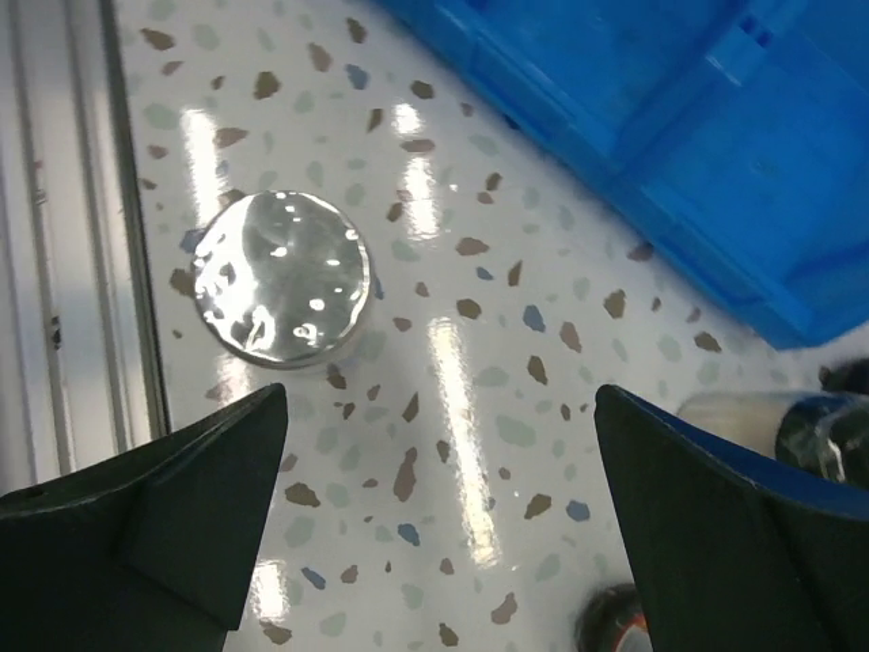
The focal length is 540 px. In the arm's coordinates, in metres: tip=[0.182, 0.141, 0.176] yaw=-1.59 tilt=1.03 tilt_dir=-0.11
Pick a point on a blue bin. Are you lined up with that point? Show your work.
Blue bin: at (774, 204)
Going straight down, the gripper lands at: (398, 405)
Gap right in the picture ≈ 0.260 m
Gap up in the picture ≈ 0.140 m
Picture right, in the arm's axes = (cos(yaw), sin(yaw)) = (cos(-1.59), sin(-1.59)) = (-0.019, -1.000)
Picture up, in the arm's axes = (-sin(yaw), cos(yaw)) = (1.000, -0.019)
Move = gap right * picture right + gap up * picture up = 0.260 * (-0.019, -1.000) + 0.140 * (1.000, -0.019) = (0.135, -0.263) m
Goal = tip + move = (0.182, 0.141) + (0.135, -0.263) = (0.317, -0.122) m
Distance to move = sqrt(0.135^2 + (-0.263)^2) = 0.296 m
Lined up (within 0.02 m)? 0.296 >= 0.02, so no
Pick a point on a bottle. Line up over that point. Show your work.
Bottle: at (611, 625)
Going straight down, the gripper lands at: (398, 405)
Gap right in the picture ≈ 0.114 m
Gap up in the picture ≈ -0.119 m
Picture right, in the arm's axes = (cos(yaw), sin(yaw)) = (cos(-1.59), sin(-1.59)) = (-0.019, -1.000)
Picture up, in the arm's axes = (-sin(yaw), cos(yaw)) = (1.000, -0.019)
Move = gap right * picture right + gap up * picture up = 0.114 * (-0.019, -1.000) + (-0.119) * (1.000, -0.019) = (-0.121, -0.112) m
Goal = tip + move = (0.182, 0.141) + (-0.121, -0.112) = (0.061, 0.029) m
Distance to move = sqrt((-0.121)^2 + (-0.112)^2) = 0.165 m
Lined up before moving (within 0.02 m)? 0.165 >= 0.02, so no
